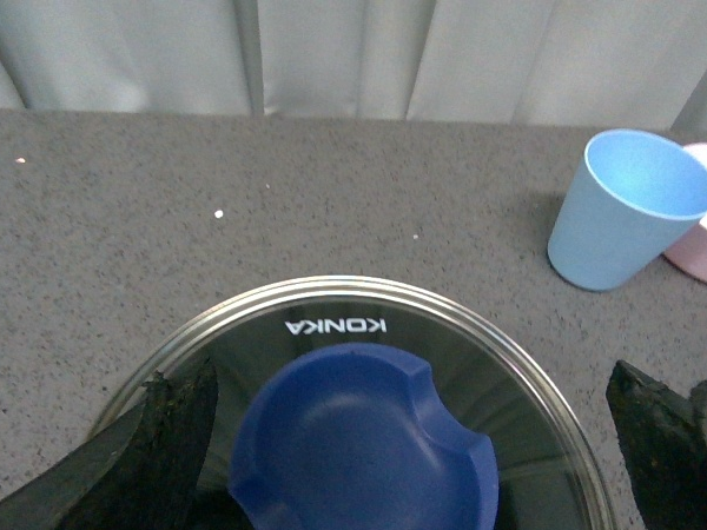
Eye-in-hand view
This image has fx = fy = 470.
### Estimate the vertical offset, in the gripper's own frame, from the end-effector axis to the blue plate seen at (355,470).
Down 2.1 cm.

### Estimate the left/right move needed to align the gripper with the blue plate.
Left 1.3 cm.

